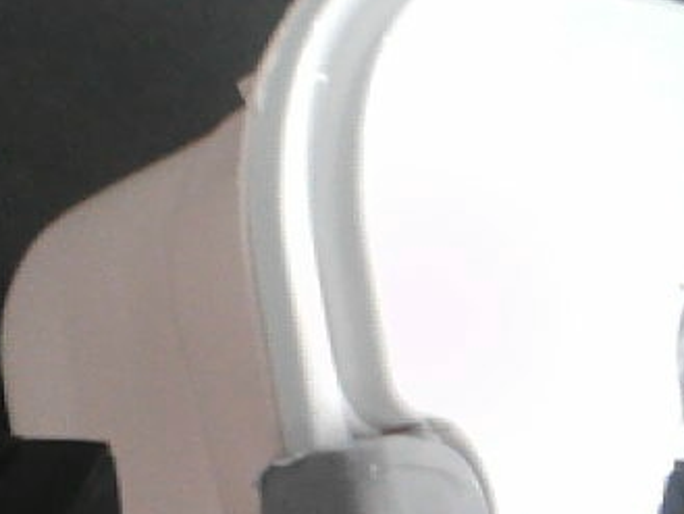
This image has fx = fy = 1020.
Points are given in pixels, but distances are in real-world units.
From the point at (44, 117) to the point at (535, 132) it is 163 mm.
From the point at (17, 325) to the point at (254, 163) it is 118 mm.
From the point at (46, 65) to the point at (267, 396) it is 180 mm.
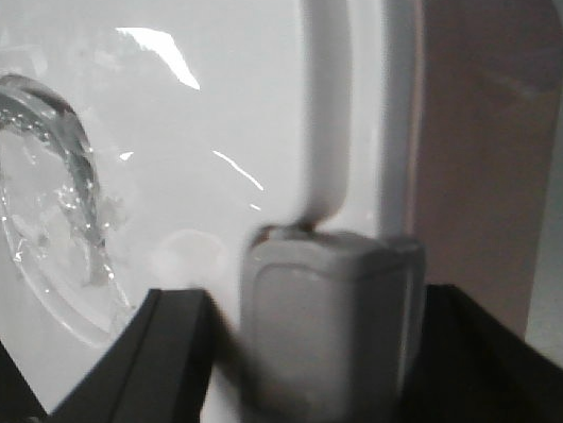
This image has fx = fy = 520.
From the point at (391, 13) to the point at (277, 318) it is 52 mm.
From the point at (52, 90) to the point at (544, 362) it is 124 mm.
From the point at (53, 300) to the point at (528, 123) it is 156 mm.
